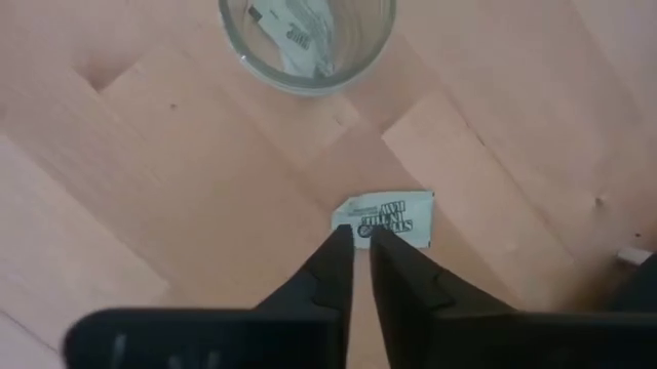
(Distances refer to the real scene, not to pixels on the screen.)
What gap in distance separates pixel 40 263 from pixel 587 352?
221mm

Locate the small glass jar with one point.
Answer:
[306,40]

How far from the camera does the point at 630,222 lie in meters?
0.209

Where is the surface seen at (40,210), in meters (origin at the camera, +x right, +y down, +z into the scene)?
(-0.145, 0.013, 0.166)

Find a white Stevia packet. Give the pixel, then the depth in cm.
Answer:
(382, 219), 18.7 cm

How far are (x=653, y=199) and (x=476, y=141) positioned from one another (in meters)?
0.126

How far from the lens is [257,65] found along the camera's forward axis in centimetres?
16.9

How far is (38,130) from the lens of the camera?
16.3 cm

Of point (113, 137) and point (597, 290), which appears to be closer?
point (113, 137)

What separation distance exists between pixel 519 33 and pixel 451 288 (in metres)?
0.186

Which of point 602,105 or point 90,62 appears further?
point 602,105

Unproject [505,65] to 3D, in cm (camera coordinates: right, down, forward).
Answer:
(10.2, -6.9, 19.0)

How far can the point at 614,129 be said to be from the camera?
202 mm

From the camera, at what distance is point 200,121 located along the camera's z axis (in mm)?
172

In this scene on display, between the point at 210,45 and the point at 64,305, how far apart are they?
0.155 meters

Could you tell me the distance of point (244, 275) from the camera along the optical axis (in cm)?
18.3

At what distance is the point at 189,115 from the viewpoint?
171 millimetres

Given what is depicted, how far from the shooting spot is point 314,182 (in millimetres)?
183

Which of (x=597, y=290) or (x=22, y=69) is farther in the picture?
(x=597, y=290)
